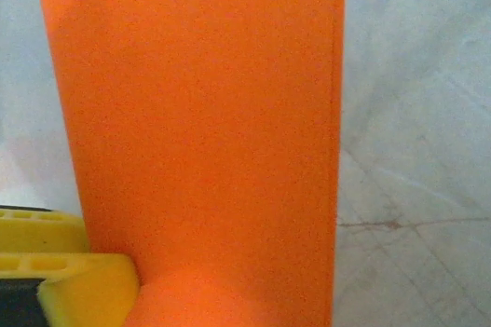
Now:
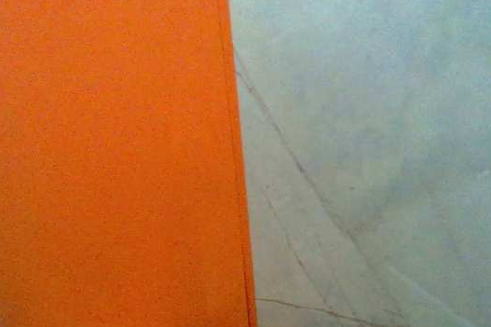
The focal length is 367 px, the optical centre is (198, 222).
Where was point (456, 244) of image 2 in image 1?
[421, 132]
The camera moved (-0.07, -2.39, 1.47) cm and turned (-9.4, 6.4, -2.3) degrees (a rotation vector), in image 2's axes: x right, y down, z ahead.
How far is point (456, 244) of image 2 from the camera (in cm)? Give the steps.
Match in image 1: (421, 132)
Lens distortion: small
Corrected for the turn = (421, 132) rotated by (9.4, -6.4, 2.3) degrees = (382, 81)
Shift in y = 81 - 244 = -163 px
Pixels from centre = 81 - 222 = -141 px
Depth = (focal length * move down - pixels from centre * move ahead) / shift = (367 * (-2.39) - (-141) * 1.47) / (-163) = (-877.13 - (-207.27)) / (-163) = -669.86 / (-163) = 4.1 cm
